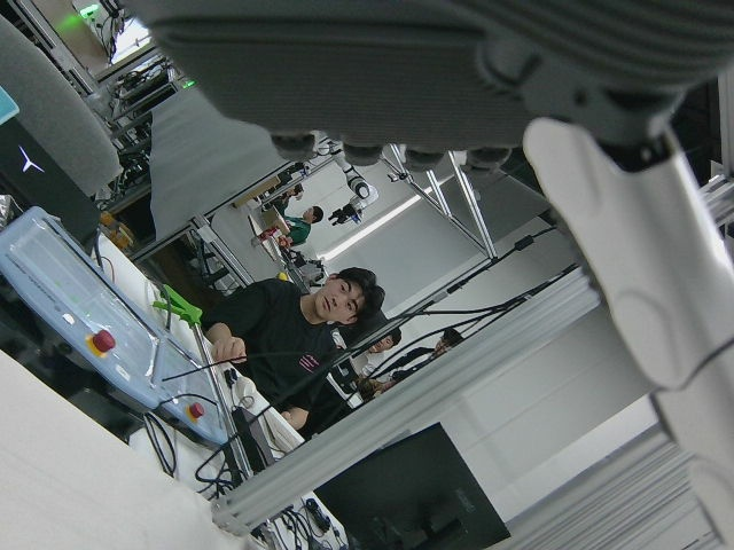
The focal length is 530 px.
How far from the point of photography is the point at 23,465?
0.495 meters

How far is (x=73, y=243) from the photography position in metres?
0.818

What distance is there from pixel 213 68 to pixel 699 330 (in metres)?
0.085

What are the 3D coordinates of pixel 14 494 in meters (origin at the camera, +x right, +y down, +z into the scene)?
(-0.313, 0.196, 0.466)

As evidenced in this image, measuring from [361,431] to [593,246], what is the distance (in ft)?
2.332

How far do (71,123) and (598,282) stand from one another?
4.428 ft

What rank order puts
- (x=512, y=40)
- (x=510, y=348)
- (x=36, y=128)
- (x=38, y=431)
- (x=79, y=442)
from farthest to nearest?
(x=36, y=128), (x=510, y=348), (x=79, y=442), (x=38, y=431), (x=512, y=40)

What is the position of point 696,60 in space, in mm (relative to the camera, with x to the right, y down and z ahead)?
(39, -25, 63)

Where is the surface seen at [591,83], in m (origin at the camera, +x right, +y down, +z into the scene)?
(0.029, -0.025, 0.069)

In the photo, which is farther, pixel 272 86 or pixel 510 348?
pixel 510 348

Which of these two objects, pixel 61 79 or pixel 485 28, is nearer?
pixel 485 28

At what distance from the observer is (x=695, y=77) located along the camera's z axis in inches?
2.57

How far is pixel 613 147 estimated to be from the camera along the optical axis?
0.244ft

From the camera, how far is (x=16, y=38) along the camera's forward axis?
1.088 meters

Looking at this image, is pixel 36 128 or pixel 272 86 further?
pixel 36 128

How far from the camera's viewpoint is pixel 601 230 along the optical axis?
81mm

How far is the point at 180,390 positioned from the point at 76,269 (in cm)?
25.9

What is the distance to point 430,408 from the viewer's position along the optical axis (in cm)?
74.8

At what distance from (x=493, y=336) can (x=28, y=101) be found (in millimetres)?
1075

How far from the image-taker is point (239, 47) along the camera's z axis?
8.0 centimetres

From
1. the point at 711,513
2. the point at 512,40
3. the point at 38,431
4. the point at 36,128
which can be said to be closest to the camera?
the point at 512,40

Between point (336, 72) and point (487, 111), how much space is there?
0.026 metres

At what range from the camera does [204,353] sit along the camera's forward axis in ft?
3.933
